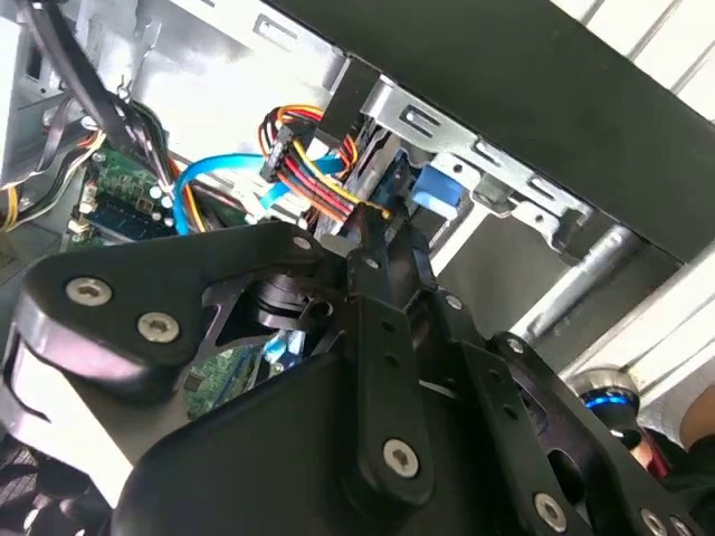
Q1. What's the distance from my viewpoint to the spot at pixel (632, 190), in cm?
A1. 13.5cm.

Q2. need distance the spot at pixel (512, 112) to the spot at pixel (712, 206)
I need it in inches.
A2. 2.9in.

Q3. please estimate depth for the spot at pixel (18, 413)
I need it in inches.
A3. 2.8in.

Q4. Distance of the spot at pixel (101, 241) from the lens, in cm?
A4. 33.4cm.

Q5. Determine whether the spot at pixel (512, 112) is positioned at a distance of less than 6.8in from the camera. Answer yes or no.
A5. Yes.

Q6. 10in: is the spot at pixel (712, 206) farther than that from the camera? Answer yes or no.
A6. No.

